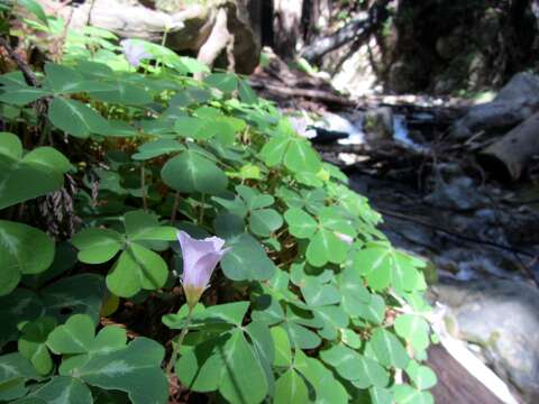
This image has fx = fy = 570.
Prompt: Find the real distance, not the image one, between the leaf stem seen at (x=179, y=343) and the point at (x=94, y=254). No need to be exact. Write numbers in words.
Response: two inches

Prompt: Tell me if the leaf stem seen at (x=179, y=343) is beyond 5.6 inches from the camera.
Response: yep

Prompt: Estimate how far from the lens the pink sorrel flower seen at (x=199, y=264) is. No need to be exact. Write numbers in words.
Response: nine inches

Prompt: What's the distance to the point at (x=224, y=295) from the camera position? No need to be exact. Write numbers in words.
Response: eleven inches

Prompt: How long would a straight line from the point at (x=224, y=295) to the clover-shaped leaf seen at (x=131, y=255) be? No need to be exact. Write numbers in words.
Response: two inches

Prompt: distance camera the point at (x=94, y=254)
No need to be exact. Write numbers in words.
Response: nine inches

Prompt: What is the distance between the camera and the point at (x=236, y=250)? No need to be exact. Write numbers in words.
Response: ten inches

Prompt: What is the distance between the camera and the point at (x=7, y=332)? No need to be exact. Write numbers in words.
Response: nine inches

